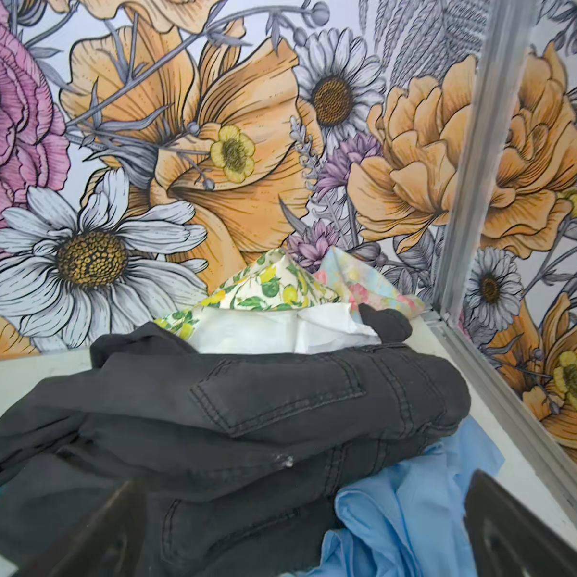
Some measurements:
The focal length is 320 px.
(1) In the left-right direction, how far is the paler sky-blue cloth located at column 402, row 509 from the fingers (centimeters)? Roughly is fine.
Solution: Around 7 centimeters to the right.
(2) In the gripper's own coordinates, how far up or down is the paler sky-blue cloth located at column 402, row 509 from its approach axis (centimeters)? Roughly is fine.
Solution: The gripper should go 14 centimeters down.
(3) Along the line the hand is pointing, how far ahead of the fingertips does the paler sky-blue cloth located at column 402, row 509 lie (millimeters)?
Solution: Roughly 84 millimeters.
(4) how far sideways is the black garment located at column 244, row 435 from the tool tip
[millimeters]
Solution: 44 millimeters to the left.
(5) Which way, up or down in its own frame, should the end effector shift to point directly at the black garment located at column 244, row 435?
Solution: The gripper should go down.
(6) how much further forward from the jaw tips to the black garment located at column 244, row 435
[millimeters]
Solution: 121 millimeters or so.
